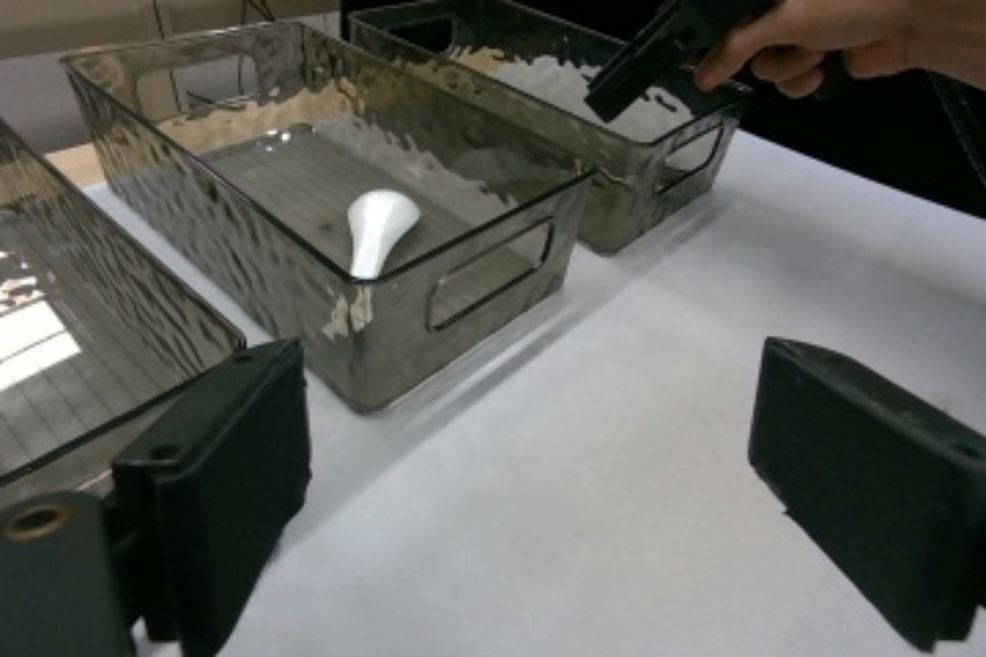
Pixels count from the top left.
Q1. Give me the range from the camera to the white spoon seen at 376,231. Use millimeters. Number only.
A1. 335

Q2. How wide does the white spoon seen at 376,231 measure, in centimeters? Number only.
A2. 3.3

